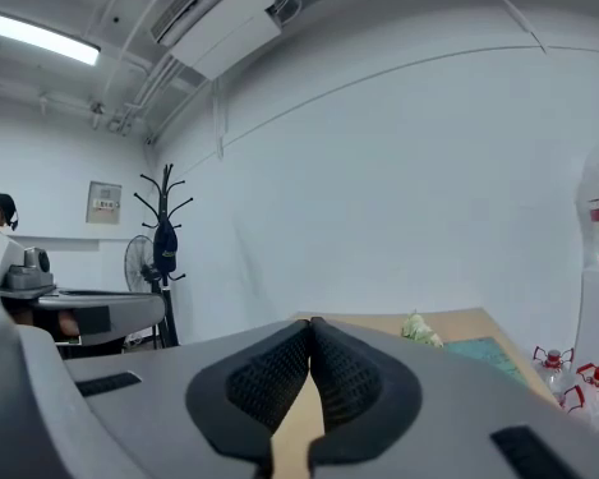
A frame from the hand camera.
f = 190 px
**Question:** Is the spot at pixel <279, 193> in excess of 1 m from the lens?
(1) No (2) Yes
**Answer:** 2

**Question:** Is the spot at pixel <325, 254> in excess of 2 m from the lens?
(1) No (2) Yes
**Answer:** 1

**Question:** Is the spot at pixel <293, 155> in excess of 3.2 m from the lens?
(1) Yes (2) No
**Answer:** 2

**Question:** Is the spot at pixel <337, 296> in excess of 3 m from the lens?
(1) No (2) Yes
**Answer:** 1

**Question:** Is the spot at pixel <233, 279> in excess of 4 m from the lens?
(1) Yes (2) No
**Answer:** 2

